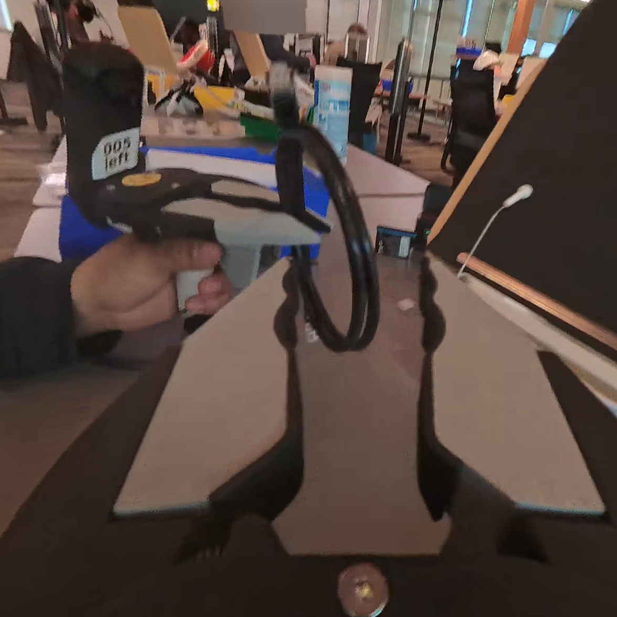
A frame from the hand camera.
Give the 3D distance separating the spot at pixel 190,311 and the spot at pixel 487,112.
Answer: 2542 millimeters
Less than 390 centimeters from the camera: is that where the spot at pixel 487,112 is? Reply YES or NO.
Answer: YES
